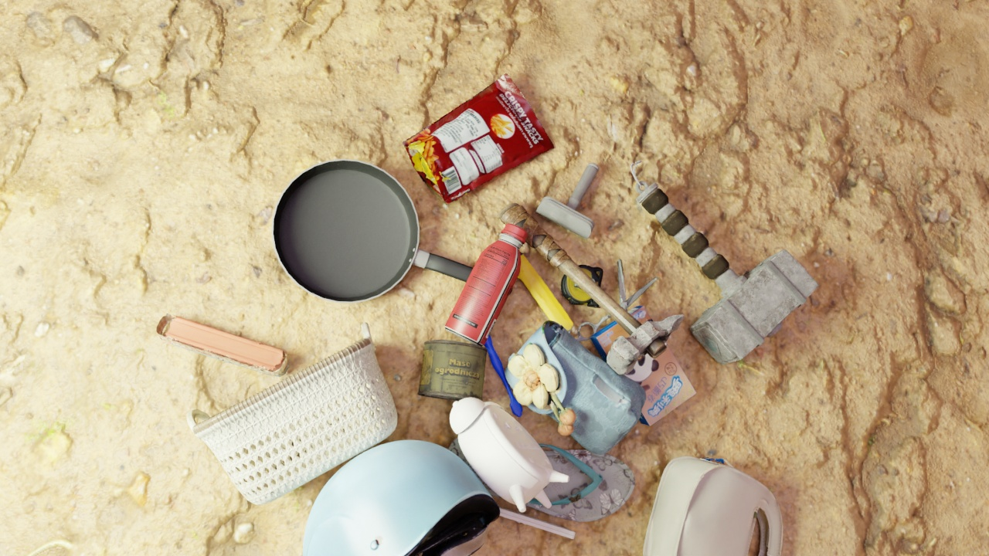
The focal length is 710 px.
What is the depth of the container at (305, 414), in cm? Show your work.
Edges: (218, 462), (384, 377)
Actual size across the line of sight ≈ 23.9 cm
Apparent size = √((384 − 218)² + (462 − 377)²) = 186 px
Distance from the camera = focal length × actual size / apparent size = 710 × 23.9 / 186 = 91.2 cm
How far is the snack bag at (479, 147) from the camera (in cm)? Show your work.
Edges: (422, 180), (531, 107)
Actual size across the line of sight ≈ 20.0 cm
Apparent size = √((531 − 422)² + (180 − 107)²) = 131 px
Distance from the camera = focal length × actual size / apparent size = 710 × 20.0 / 131 = 108.4 cm
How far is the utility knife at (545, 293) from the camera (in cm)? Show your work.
Edges: (521, 261), (571, 330)
Actual size across the line of sight ≈ 12.5 cm
Apparent size = √((571 − 521)² + (330 − 261)²) = 85 px
Distance from the camera = focal length × actual size / apparent size = 710 × 12.5 / 85 = 104.4 cm
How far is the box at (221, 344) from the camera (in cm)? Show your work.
Edges: (157, 324), (287, 366)
Actual size across the line of sight ≈ 18.8 cm
Apparent size = √((287 − 157)² + (366 − 324)²) = 137 px
Distance from the camera = focal length × actual size / apparent size = 710 × 18.8 / 137 = 97.4 cm
